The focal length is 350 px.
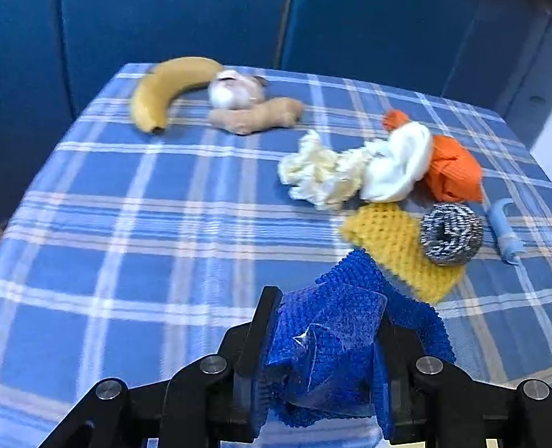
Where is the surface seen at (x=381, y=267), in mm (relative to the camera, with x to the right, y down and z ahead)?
(67, 29, 219)

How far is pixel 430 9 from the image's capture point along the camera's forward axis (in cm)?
59.2

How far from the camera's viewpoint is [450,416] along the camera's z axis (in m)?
0.057

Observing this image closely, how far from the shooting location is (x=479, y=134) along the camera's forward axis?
387 millimetres

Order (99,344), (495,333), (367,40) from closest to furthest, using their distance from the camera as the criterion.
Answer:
(99,344)
(495,333)
(367,40)

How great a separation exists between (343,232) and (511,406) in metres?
0.184

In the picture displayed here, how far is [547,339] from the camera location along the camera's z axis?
0.640 ft

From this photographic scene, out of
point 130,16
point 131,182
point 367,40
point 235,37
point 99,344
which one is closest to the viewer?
point 99,344

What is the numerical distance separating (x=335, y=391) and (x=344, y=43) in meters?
0.659

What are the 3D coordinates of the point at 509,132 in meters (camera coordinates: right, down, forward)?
(0.333, -0.131, 0.414)

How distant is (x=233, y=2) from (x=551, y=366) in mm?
613

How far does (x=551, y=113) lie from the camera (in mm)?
1089

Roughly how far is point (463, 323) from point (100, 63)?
0.589 meters

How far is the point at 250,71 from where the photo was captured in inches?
16.09

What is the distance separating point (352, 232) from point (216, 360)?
170 millimetres

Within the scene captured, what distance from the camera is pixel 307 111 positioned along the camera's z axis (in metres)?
0.354

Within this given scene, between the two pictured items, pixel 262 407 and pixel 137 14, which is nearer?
pixel 262 407

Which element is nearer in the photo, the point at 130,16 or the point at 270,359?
the point at 270,359

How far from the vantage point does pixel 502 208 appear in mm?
267

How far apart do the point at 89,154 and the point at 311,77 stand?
0.915ft

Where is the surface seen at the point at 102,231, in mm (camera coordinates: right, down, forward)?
(-121, 6, 224)

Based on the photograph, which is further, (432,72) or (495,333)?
(432,72)

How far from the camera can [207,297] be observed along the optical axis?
0.203 m
